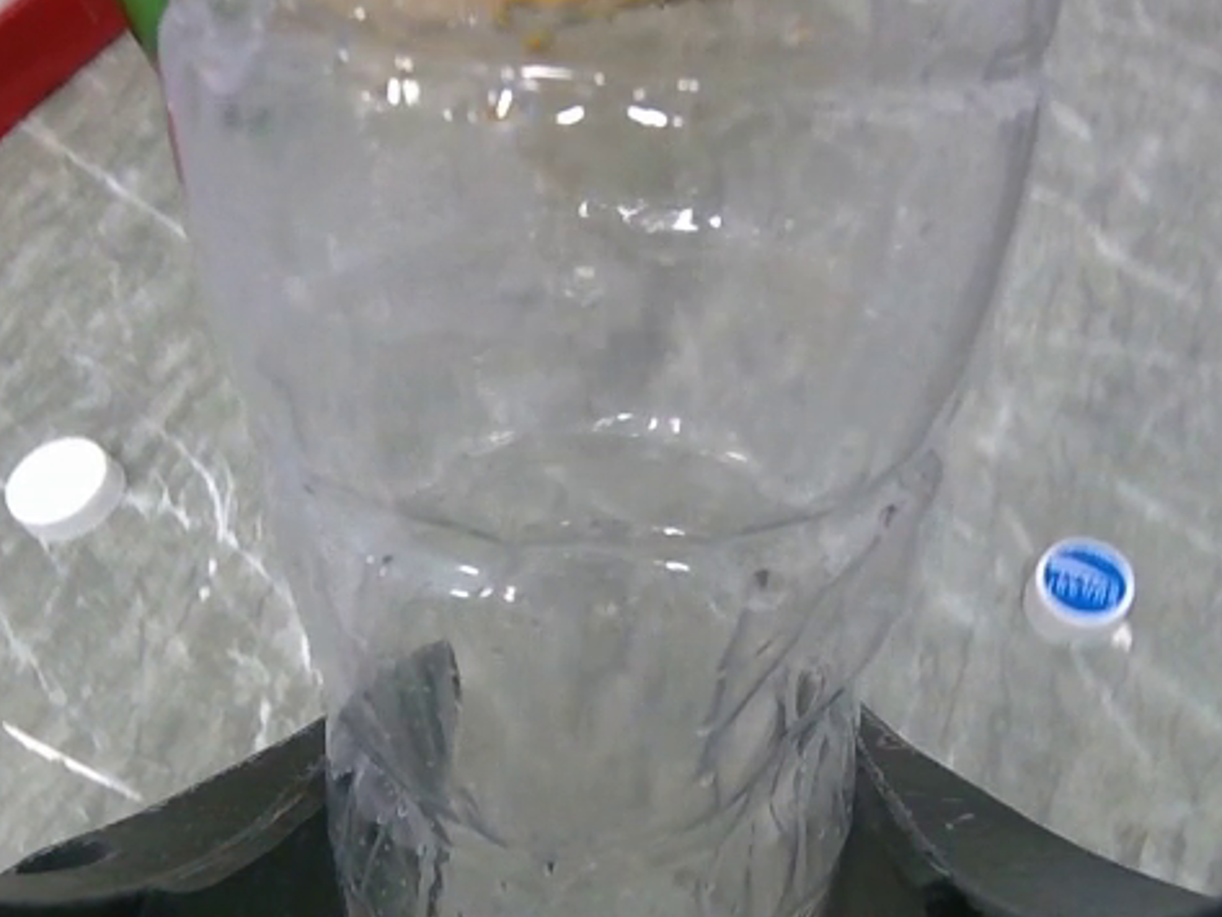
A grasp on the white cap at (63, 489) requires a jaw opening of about 38 millimeters.
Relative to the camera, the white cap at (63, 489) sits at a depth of 372 millimeters.
